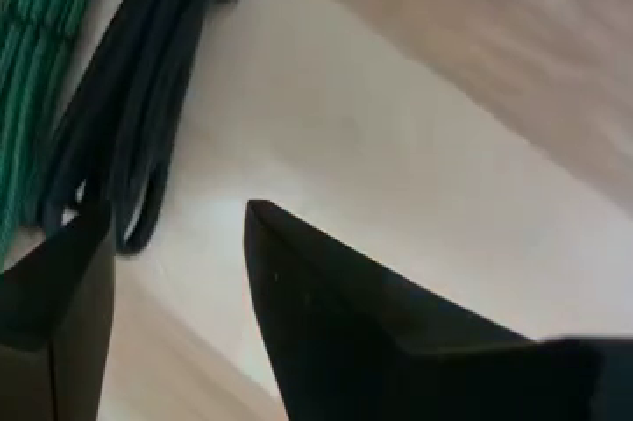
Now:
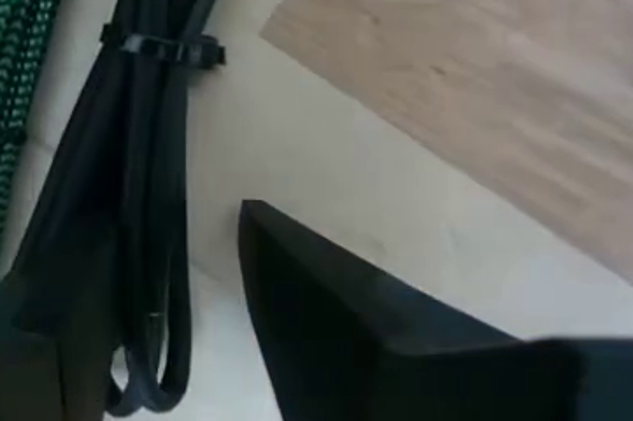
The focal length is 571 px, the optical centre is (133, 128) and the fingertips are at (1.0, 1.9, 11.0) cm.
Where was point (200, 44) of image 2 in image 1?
out of view
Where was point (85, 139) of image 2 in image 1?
[117, 52]
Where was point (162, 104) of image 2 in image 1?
[173, 35]
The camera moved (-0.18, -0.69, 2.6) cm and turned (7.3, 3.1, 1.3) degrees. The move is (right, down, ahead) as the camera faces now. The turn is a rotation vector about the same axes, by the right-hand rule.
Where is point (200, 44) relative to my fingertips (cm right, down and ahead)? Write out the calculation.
In image 1: out of view, so can't triangulate
Depth by eye: about 10.0 cm
Right of the camera = (x - centre x) * depth / focal length = (200 - 133) * 10.0 / 571 = 1.2 cm
Down from the camera = (y - centre y) * depth / focal length = (44 - 128) * 10.0 / 571 = -1.5 cm
From the fingertips = (right, down, depth) - fingertips = (1.2, -1.5, 10.0) - (1.0, 1.9, 11.0) = (0.2, -3.4, -1.0) cm
Would the fingertips close on that exact spot? no
